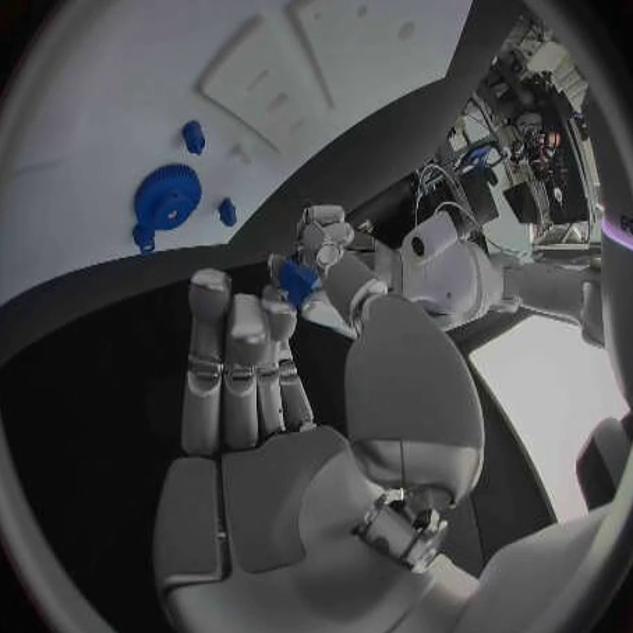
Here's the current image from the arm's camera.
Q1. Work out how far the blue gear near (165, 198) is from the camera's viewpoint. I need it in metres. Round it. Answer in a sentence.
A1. The blue gear near (165, 198) appears at a camera distance of 0.11 metres.

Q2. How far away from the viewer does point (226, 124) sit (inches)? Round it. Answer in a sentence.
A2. From the lens, point (226, 124) is about 4 inches away.

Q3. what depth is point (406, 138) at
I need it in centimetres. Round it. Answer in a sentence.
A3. The range from the camera to point (406, 138) is 27 centimetres.

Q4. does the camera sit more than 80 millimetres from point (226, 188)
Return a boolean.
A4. True

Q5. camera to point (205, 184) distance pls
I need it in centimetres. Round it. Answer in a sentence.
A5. Relative to the camera, point (205, 184) sits at a depth of 15 centimetres.

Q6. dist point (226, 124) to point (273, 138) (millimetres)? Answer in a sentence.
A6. Point (226, 124) and point (273, 138) are 51 millimetres apart.

